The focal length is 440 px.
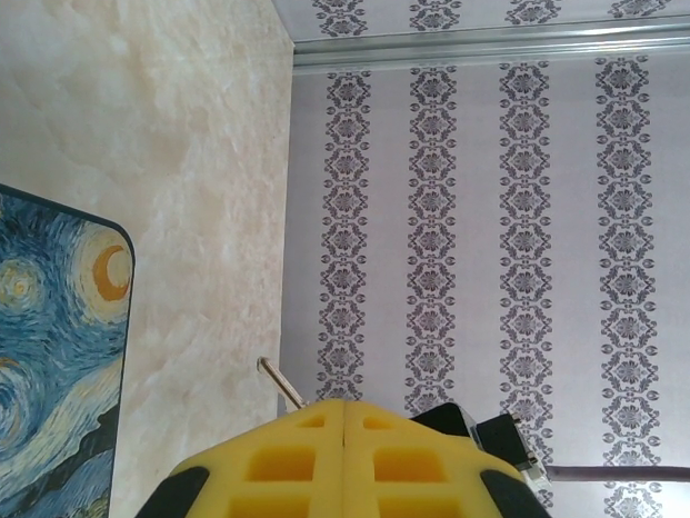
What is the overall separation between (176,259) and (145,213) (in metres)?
0.05

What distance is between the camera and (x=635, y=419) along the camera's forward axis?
0.59m

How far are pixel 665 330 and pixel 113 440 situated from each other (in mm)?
683

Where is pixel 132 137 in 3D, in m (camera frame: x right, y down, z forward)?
(-0.136, -0.078, 0.278)

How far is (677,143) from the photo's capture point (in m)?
0.62

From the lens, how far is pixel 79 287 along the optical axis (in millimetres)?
136

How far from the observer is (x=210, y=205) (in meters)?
0.39

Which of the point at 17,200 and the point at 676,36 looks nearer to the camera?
the point at 17,200

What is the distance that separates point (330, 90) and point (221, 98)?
336mm

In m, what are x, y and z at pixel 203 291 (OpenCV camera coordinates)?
(-0.122, 0.028, 0.376)

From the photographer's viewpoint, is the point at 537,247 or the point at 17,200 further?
the point at 537,247

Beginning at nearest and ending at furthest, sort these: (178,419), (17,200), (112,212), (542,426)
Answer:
1. (17,200)
2. (112,212)
3. (178,419)
4. (542,426)

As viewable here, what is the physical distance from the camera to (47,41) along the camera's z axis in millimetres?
212

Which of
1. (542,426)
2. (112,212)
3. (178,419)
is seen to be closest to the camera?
(112,212)

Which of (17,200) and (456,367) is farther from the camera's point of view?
(456,367)

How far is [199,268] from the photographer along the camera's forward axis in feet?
1.21

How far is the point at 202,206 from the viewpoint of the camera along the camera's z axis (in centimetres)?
37.2

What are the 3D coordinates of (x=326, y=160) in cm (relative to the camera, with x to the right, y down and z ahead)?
(-3.0, -15.6, 69.4)

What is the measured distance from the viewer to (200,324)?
37.2 centimetres

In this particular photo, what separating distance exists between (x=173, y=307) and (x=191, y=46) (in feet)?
0.69

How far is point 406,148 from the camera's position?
67.9 cm

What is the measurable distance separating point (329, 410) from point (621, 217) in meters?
0.67

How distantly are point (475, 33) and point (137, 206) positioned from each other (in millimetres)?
574
